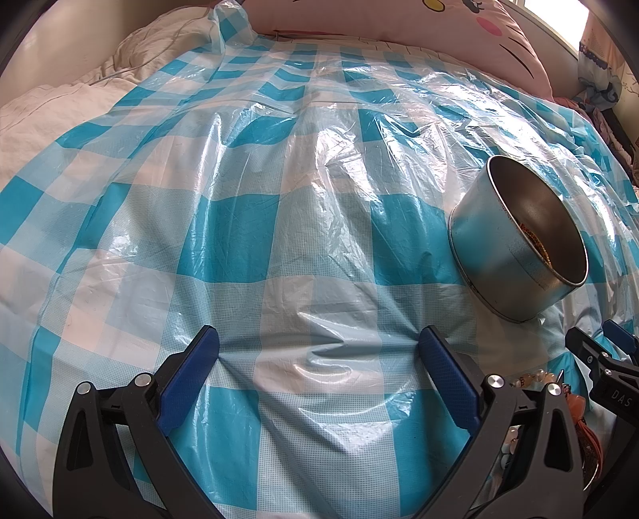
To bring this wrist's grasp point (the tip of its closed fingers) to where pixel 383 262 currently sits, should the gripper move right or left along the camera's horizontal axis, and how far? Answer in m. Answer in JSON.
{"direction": "right", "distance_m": 0.033}

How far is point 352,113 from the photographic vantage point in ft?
0.630

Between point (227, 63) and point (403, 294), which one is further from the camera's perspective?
point (227, 63)

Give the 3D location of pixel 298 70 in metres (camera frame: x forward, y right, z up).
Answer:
(0.342, -0.034, 0.337)

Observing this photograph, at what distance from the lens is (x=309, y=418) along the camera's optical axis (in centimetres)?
7.3

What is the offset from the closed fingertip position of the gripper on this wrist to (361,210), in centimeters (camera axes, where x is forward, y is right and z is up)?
(0.2, 2.4, 6.2)

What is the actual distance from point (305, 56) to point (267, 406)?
606 mm

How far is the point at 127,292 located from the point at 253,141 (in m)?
0.138

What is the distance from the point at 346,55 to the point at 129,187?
1.838 ft

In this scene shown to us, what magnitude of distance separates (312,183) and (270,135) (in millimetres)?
73

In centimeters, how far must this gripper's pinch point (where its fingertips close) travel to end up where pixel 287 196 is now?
7.4

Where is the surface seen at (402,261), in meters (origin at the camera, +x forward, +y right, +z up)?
(0.119, 0.043, -0.001)

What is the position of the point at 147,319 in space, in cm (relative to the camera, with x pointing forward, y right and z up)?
(9.6, -8.2, -2.9)

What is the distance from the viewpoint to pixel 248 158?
0.522 feet

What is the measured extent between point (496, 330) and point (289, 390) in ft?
0.367

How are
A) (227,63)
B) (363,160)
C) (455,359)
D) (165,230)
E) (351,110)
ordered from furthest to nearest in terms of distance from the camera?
(227,63)
(351,110)
(363,160)
(165,230)
(455,359)

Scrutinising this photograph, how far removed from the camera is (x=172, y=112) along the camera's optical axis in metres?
0.195

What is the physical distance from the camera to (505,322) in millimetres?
109

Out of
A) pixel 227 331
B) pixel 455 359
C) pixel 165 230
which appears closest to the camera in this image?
pixel 455 359

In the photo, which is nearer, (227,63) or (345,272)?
(345,272)

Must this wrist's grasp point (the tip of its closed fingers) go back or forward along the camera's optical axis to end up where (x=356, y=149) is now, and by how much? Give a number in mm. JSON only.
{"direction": "forward", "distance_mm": 31}

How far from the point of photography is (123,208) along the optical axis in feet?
0.393

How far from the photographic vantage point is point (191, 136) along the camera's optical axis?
0.530 ft

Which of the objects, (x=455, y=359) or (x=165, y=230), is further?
(x=165, y=230)

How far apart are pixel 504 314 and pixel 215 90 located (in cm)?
38.0

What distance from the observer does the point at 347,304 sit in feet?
0.343

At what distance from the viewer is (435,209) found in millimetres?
141
